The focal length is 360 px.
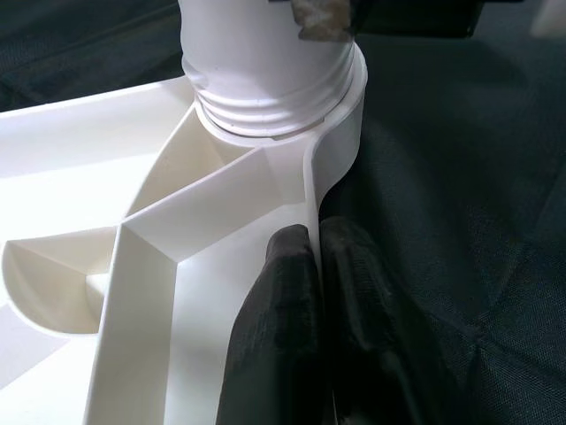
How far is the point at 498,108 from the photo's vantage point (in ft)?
0.510

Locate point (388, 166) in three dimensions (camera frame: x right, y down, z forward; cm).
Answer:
(4.2, -1.9, 14.9)

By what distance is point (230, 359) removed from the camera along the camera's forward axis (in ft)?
0.203

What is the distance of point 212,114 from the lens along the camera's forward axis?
11.4 cm

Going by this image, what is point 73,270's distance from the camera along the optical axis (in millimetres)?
150

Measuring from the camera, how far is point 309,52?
9.2 centimetres

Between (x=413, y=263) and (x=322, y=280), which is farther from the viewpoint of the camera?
(x=413, y=263)

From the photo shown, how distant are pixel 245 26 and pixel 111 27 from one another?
8.85 inches

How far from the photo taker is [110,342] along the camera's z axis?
0.331 ft

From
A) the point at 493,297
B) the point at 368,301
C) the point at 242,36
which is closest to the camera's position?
the point at 368,301

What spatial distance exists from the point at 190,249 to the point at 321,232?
7.0 cm

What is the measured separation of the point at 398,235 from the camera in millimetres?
133

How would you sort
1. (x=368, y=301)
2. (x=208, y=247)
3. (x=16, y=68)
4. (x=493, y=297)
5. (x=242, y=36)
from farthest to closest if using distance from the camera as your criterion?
(x=16, y=68)
(x=208, y=247)
(x=493, y=297)
(x=242, y=36)
(x=368, y=301)

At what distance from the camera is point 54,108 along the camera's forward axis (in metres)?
0.154

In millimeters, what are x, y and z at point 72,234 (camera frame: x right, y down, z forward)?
(-80, 8, 134)

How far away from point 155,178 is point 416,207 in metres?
0.100

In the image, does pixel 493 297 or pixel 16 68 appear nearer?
pixel 493 297

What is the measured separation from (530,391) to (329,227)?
76 millimetres

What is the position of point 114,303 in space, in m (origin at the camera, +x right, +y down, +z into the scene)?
(-0.052, 0.028, 0.108)

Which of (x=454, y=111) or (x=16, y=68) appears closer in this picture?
(x=454, y=111)

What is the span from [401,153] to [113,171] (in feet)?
0.469

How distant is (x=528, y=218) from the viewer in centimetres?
12.8

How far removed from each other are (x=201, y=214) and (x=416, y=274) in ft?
0.254
